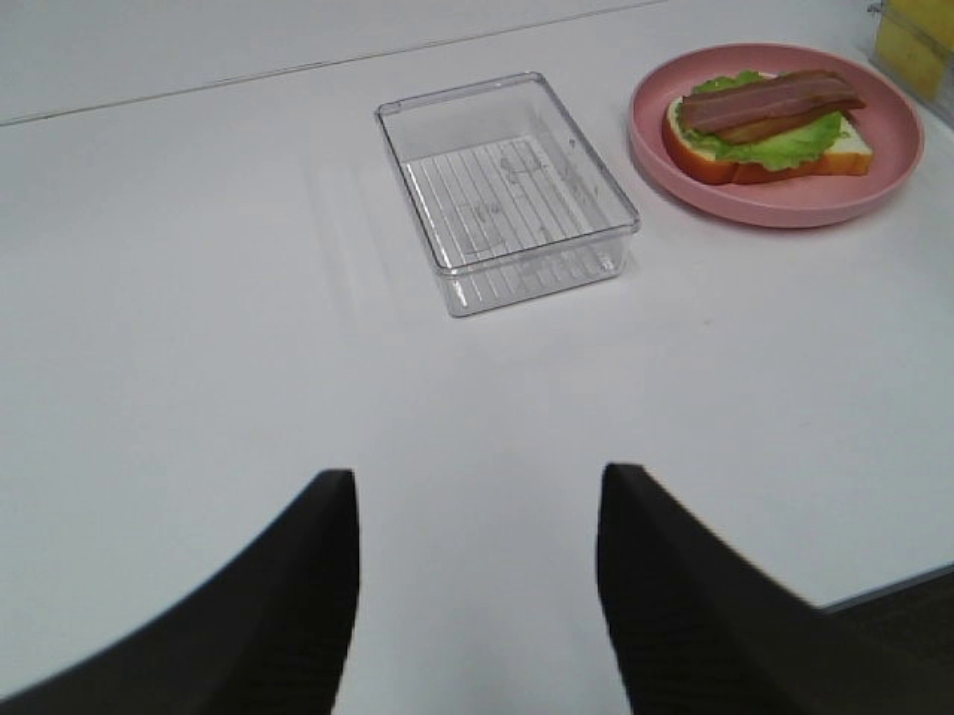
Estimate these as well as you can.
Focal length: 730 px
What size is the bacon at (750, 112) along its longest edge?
13.2 centimeters

